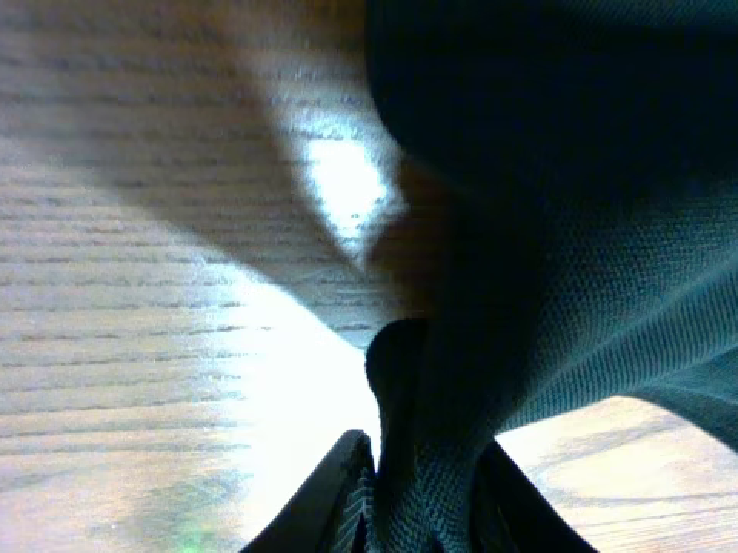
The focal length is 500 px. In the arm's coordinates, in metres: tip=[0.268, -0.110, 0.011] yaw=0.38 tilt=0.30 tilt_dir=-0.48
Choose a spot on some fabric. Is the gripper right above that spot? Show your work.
Fabric: pixel (661, 139)
Spot straight below the gripper: (393, 361)
Offset right in the picture ≈ 0.043 m
Offset up in the picture ≈ 0.054 m
Picture right, in the arm's axes = (cos(yaw), sin(yaw)) = (cos(0.38), sin(0.38)) = (0.929, 0.371)
Picture up, in the arm's axes = (-sin(yaw), cos(yaw)) = (-0.371, 0.929)
Move = offset right × picture right + offset up × picture up = 0.043 × (0.929, 0.371) + 0.054 × (-0.371, 0.929) = (0.020, 0.066) m
Goal = tip + move = (0.268, -0.110) + (0.020, 0.066) = (0.288, -0.044) m
Distance to move = √(0.020² + 0.066²) = 0.069 m
Lined up (within 0.02 m)? 0.069 ≥ 0.02, so no
